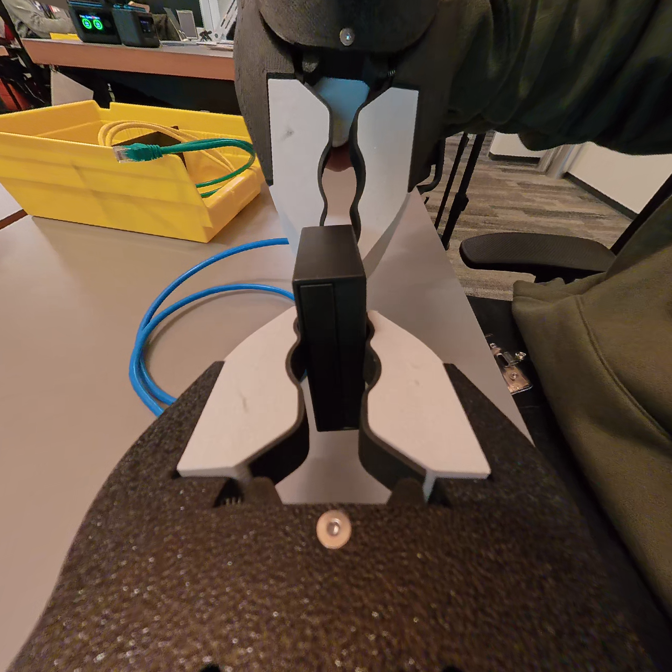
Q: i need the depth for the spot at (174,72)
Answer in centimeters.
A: Depth: 53.4 cm.
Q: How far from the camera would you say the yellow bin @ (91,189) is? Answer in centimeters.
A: 33.3 cm from the camera.
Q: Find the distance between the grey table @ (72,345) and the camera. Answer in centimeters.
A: The camera is 23.9 cm from the grey table @ (72,345).
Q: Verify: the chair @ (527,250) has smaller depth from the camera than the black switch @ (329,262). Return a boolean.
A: false
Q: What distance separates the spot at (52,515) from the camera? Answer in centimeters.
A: The camera is 15.7 cm from the spot at (52,515).
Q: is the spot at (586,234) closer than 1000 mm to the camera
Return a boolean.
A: false
